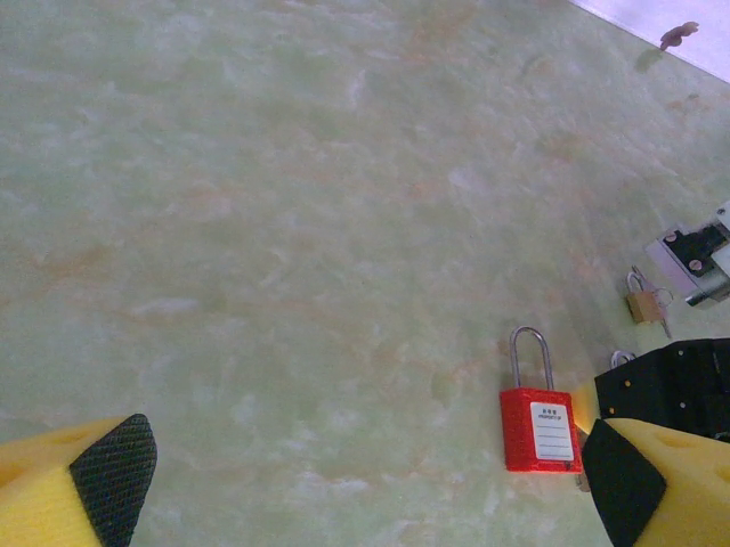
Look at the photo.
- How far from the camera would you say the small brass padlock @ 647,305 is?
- The small brass padlock @ 647,305 sits about 0.349 metres away.
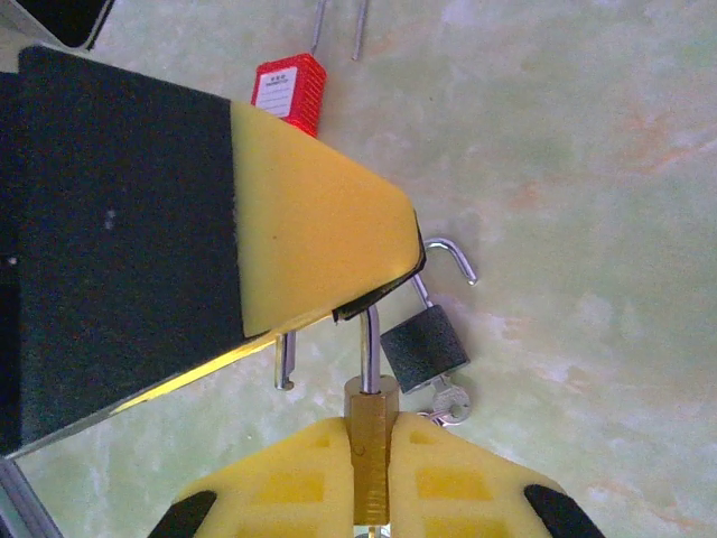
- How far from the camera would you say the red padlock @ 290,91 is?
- The red padlock @ 290,91 sits about 0.241 metres away.
